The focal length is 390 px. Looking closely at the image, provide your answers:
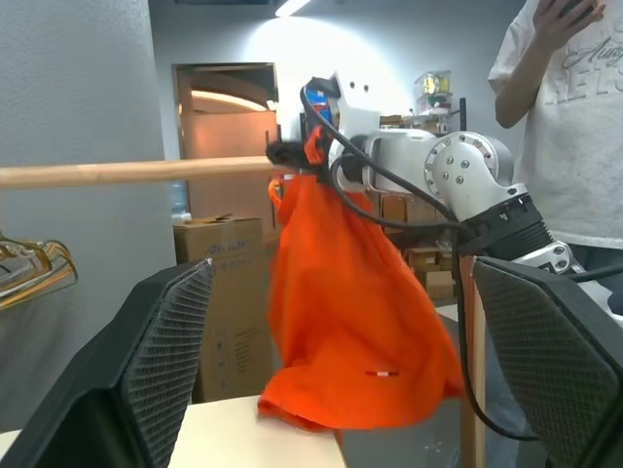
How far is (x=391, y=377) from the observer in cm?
39.2

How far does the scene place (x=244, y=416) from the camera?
1.327ft

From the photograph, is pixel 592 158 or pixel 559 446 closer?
pixel 559 446

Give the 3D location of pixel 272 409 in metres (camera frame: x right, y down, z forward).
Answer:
(-0.042, 0.184, 0.404)

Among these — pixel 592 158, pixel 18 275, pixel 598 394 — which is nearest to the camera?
pixel 598 394

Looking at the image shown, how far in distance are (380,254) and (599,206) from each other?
0.695 m

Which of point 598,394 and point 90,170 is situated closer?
point 598,394

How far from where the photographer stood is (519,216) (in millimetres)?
262

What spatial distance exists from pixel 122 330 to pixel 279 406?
36.2 centimetres

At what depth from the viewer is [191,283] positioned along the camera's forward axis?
0.087m

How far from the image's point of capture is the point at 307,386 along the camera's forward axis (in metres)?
0.401

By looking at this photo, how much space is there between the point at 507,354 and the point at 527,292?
0.018m

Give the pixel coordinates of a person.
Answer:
(564, 117)

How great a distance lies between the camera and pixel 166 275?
0.278ft

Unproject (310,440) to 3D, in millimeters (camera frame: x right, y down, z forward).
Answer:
(-1, 194, 362)

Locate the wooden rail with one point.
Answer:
(136, 173)

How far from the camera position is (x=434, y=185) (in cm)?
29.0

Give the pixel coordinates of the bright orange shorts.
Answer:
(350, 323)

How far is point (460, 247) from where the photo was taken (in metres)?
0.282
